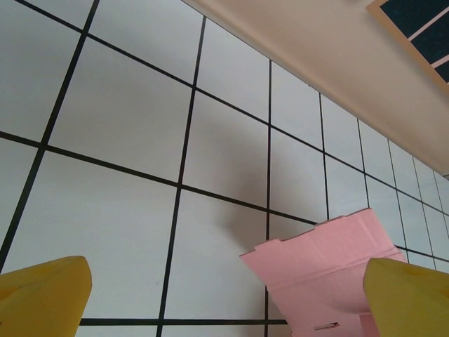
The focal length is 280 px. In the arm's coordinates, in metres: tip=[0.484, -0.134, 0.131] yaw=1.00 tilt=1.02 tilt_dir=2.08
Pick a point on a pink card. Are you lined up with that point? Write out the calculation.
Pink card: at (312, 272)
Spot straight below the gripper: (117, 276)
Offset right in the image ~ 0.113 m
Offset up in the image ~ 0.004 m
Image right, in the arm's axes = (cos(yaw), sin(yaw)) = (cos(1.00), sin(1.00)) = (0.540, 0.841)
Image up, in the arm's axes = (-sin(yaw), cos(yaw)) = (-0.841, 0.540)
Move = offset right * image right + offset up * image up = 0.113 * (0.540, 0.841) + 0.004 * (-0.841, 0.540) = (0.058, 0.097) m
Goal = tip + move = (0.484, -0.134) + (0.058, 0.097) = (0.542, -0.037) m
Distance to move = sqrt(0.058**2 + 0.097**2) = 0.113 m
Lined up (within 0.02 m)? 0.113 >= 0.02, so no
